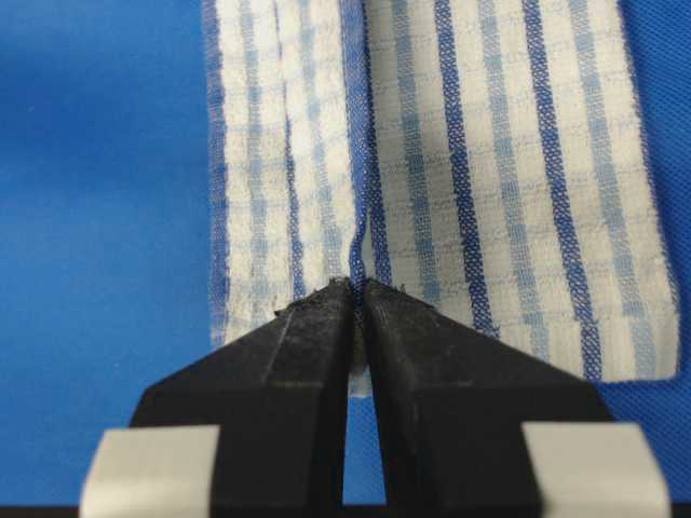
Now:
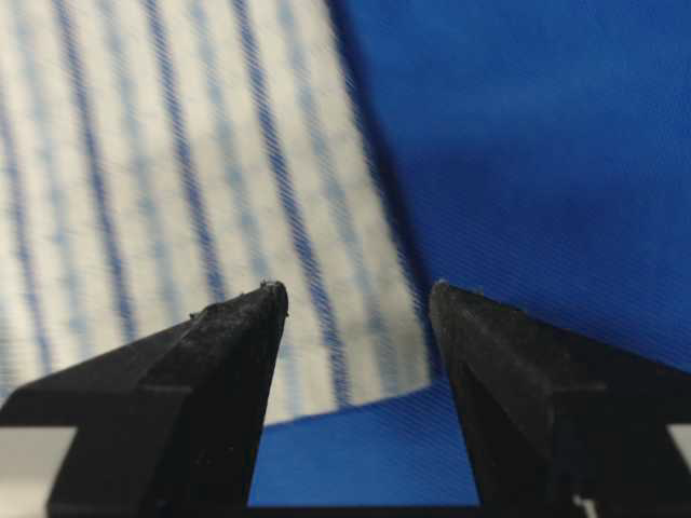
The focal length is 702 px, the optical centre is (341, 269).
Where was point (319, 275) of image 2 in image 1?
[577, 253]
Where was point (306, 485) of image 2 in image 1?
hidden
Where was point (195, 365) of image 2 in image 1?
on the gripper
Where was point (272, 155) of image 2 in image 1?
[544, 133]
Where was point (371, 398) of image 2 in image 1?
[617, 381]
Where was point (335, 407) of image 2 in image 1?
hidden
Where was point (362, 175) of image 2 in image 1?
[635, 160]
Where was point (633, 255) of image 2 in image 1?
out of view
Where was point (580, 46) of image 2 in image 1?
out of view
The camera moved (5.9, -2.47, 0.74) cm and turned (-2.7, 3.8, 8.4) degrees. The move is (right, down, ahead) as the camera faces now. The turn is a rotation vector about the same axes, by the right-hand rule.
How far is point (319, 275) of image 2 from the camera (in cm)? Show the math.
Match in image 1: (577, 253)
Lens distortion: small
With the camera's turn undone = (577, 253) rotated by (2.7, -3.8, -8.4) degrees = (520, 190)
Disparity in x = 520 - 319 = 201 px
Pixels from centre = 520 - 341 = 179 px
Depth = (focal length × move right - pixels from centre × move ahead) / disparity = (702 × 5.9 - 179 × 0.74) / 201 = (4141.8 - 132.46) / 201 = 4009.34 / 201 = 19.9 cm
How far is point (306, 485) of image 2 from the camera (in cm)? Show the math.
Match in image 1: hidden, so can't triangulate
Depth by eye ≈ 19.9 cm
